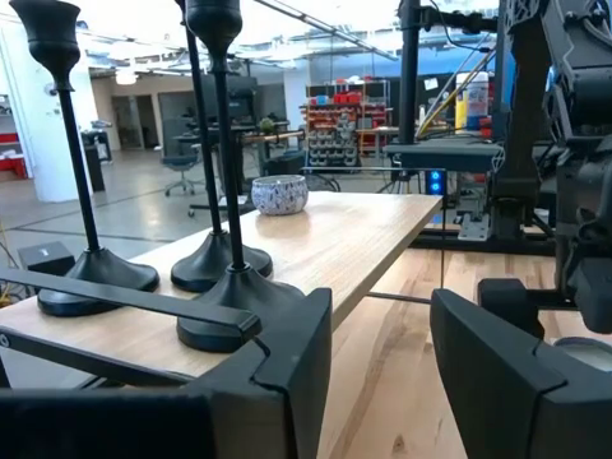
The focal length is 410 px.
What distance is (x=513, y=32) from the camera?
19.13 inches

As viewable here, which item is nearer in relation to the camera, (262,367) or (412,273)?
(262,367)

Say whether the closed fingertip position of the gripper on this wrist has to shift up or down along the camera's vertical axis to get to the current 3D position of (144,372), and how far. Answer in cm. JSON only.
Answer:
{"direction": "down", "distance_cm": 5.4}

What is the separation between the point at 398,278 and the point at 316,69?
12.584ft

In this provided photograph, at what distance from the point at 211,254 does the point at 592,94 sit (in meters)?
0.312

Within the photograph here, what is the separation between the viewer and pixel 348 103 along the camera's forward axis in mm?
3842

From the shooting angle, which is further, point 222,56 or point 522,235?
point 522,235

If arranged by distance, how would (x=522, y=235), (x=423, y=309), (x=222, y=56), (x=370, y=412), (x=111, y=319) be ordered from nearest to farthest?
(x=222, y=56) → (x=111, y=319) → (x=370, y=412) → (x=423, y=309) → (x=522, y=235)

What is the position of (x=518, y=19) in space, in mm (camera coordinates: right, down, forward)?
(255, -252, 472)

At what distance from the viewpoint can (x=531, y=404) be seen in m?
0.057

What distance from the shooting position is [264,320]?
230mm

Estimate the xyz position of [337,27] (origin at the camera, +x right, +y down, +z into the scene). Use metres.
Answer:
(0.306, -1.933, 3.940)

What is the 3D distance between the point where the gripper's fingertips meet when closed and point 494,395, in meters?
0.042

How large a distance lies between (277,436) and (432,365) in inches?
16.12

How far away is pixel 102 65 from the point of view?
14.218 ft

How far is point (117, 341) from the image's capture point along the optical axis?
9.89 inches

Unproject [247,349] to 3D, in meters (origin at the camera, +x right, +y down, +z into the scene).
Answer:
(-0.010, 0.021, 0.072)

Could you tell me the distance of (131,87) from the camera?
4526 mm

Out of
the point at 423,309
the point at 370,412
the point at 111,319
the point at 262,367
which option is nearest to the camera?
the point at 262,367

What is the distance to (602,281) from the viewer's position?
0.941 feet

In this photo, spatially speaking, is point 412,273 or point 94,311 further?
point 412,273

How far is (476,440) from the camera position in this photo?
0.075 metres

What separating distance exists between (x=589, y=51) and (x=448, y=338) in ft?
1.177

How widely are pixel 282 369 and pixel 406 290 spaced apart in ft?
1.946

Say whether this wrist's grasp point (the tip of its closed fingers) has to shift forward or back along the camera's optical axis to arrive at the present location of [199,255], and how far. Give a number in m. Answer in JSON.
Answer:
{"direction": "forward", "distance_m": 0.205}

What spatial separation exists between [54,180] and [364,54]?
10.733 feet

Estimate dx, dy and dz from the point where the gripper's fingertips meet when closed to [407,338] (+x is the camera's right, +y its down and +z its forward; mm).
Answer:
(101, 110, 376)
